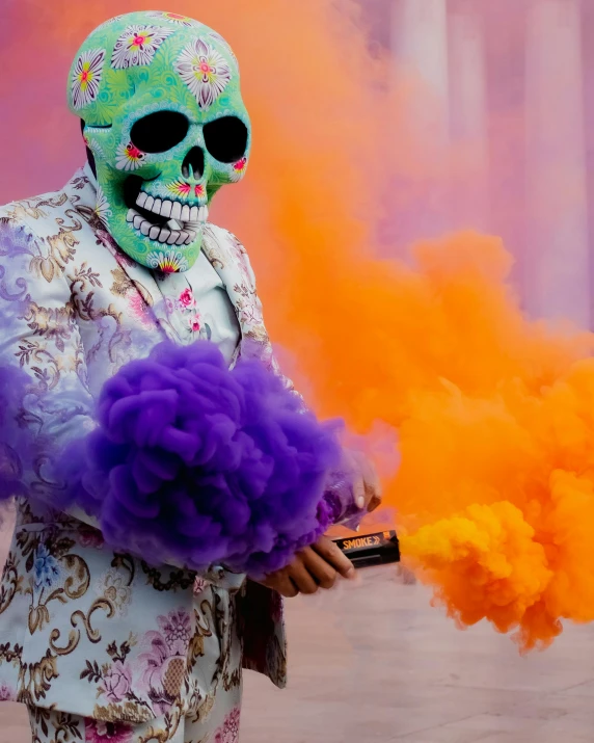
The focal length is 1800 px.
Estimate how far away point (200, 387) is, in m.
2.196
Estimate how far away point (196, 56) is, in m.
2.488
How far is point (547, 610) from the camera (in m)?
2.718
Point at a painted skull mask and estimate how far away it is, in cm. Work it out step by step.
Position in the image: (160, 130)
Edge pixels: (154, 11), (168, 271)
Size in the image = sqrt((168 - 154)^2 + (271 - 11)^2) = 260 px
Actual size ≈ 36.0 cm
Distance = focal length * actual size / size in the image = 1800 * 36.0 / 260 = 249.2 cm
